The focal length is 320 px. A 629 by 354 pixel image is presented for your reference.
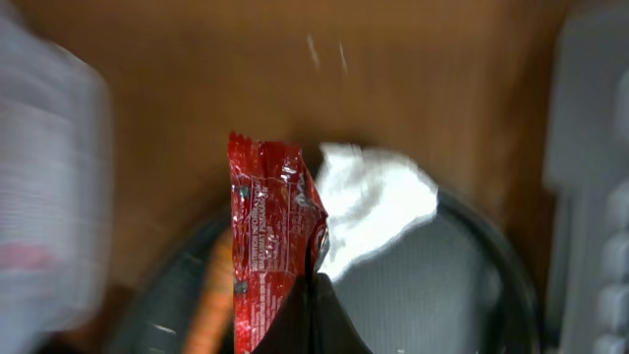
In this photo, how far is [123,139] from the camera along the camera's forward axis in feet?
0.787

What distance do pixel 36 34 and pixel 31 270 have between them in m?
0.170

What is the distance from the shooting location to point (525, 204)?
0.311 m

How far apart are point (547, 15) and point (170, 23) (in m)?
0.354

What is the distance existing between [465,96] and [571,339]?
0.232 metres

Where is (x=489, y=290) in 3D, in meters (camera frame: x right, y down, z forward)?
(0.165, 0.107, 0.300)

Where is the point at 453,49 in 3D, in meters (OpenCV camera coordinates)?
(0.128, -0.119, 0.294)

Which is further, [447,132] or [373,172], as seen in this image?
[447,132]

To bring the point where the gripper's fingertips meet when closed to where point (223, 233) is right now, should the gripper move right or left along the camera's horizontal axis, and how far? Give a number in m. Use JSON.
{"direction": "left", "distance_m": 0.069}

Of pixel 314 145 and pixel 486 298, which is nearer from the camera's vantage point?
pixel 314 145

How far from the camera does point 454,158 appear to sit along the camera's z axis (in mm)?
295

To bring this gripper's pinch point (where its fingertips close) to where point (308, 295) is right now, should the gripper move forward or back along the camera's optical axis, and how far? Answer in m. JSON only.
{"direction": "back", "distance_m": 0.018}

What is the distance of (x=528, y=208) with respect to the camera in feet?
1.024

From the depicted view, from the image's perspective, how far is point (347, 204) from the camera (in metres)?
0.247

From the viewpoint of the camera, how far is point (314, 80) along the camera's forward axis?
0.882ft

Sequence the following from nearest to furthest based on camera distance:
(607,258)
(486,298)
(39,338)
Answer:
(39,338)
(607,258)
(486,298)

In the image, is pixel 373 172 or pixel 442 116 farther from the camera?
pixel 442 116

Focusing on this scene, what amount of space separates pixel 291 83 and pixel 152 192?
0.458 feet

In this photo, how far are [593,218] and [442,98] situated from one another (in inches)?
6.37

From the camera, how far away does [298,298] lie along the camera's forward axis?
0.075 m

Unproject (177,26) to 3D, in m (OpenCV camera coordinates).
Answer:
(-0.108, -0.118, 0.247)

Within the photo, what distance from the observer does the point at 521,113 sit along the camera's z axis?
310 millimetres

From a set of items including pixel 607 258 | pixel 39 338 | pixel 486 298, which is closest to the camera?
pixel 39 338

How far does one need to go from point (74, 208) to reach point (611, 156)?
16.65 inches

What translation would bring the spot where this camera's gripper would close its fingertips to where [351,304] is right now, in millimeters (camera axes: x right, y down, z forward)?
(31, 75, 178)

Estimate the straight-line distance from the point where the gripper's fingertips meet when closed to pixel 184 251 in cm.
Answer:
17.8

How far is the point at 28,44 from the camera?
222mm
